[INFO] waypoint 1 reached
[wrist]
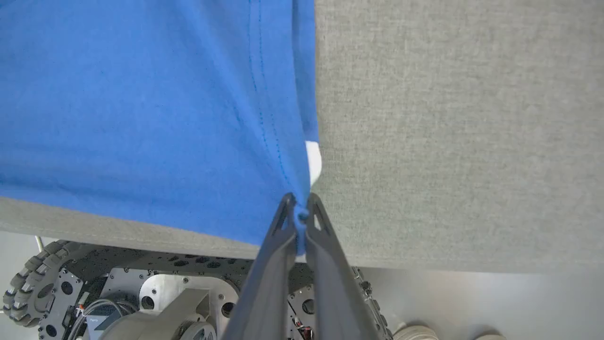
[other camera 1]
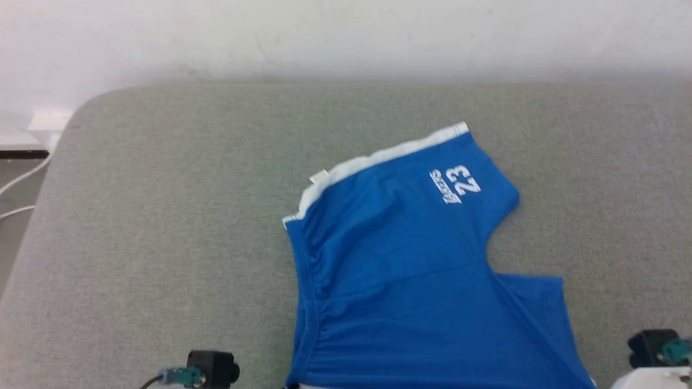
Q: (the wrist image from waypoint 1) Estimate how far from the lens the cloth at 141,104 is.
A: ~12.7 cm
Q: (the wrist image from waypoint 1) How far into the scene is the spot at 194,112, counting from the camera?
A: ~12.5 cm
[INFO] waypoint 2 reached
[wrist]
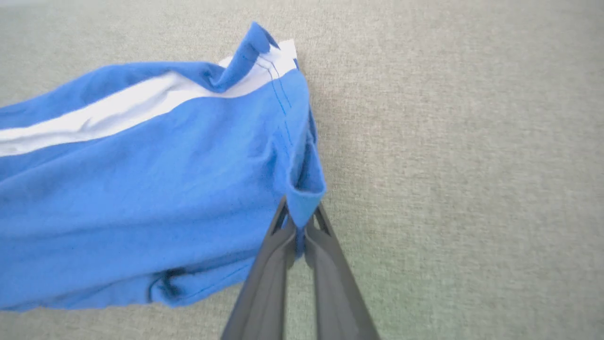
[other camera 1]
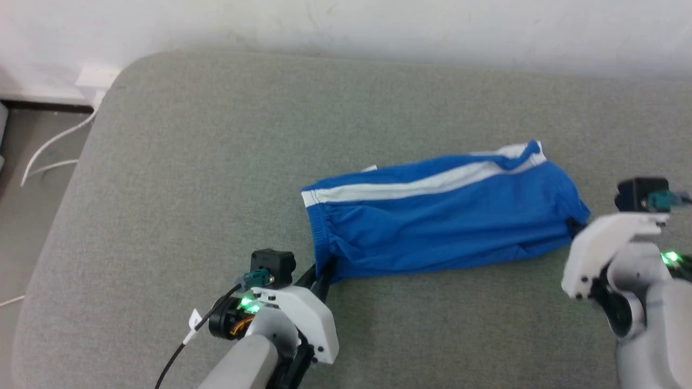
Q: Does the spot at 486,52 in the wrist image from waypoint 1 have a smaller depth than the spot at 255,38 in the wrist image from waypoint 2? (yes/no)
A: yes
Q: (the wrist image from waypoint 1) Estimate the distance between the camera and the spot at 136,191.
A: ~14.8 cm
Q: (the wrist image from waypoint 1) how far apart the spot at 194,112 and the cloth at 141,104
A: ~3.1 cm
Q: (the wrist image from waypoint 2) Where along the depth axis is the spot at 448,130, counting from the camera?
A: ~14.7 cm
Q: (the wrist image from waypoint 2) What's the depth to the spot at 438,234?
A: ~12.6 cm
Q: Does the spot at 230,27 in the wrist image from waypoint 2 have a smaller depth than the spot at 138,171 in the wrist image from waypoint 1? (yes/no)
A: no
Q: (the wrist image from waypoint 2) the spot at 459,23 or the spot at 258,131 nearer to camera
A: the spot at 258,131
